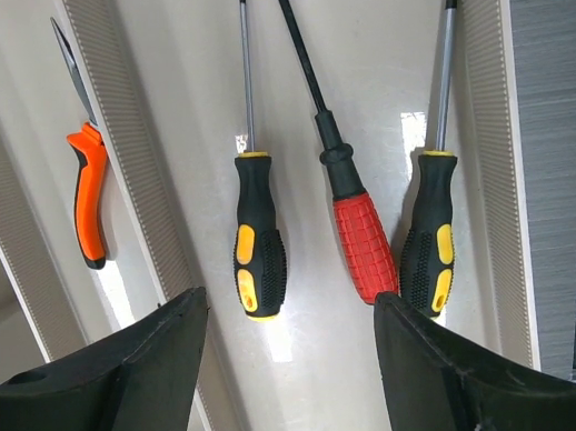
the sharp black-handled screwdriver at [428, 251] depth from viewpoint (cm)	21.3
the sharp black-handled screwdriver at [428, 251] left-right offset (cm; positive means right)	6.7
